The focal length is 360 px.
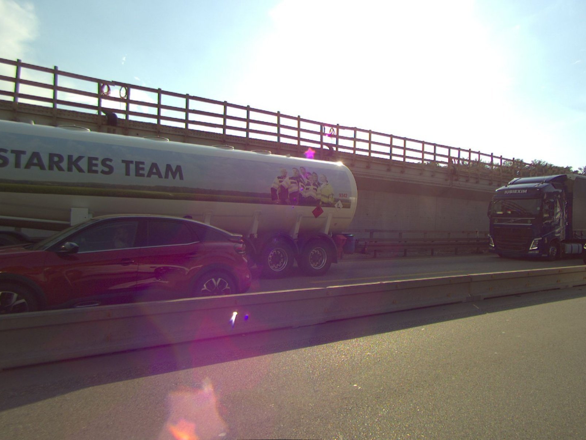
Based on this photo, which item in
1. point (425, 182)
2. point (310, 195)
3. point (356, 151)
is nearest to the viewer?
point (310, 195)

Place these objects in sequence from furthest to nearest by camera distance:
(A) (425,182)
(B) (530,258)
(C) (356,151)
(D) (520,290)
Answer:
1. (A) (425,182)
2. (C) (356,151)
3. (B) (530,258)
4. (D) (520,290)

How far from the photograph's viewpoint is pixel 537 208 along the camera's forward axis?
17371mm

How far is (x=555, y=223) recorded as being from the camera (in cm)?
1748

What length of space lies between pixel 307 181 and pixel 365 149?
1050 centimetres

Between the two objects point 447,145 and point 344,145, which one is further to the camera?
point 447,145

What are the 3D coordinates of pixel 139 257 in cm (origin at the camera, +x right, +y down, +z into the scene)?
(-217, 51, 503)

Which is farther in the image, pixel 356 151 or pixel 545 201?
pixel 356 151

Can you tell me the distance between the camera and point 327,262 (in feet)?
34.5

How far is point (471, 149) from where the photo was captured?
24.9 metres

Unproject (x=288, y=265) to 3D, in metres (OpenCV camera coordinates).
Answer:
(-0.12, 1.21, 9.89)

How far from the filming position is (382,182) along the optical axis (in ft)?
69.5

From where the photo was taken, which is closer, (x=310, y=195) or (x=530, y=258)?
(x=310, y=195)

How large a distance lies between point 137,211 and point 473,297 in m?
7.33

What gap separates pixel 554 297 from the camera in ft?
25.7

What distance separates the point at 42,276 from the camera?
4.53 m

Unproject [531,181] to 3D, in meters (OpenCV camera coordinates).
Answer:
(11.49, -1.78, 17.71)

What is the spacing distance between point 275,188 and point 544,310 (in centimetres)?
626

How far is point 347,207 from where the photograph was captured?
36.2ft

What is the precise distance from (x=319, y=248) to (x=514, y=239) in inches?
476

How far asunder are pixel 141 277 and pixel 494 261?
45.7ft

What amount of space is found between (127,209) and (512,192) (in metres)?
17.3

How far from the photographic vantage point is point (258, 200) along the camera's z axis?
9.31 m
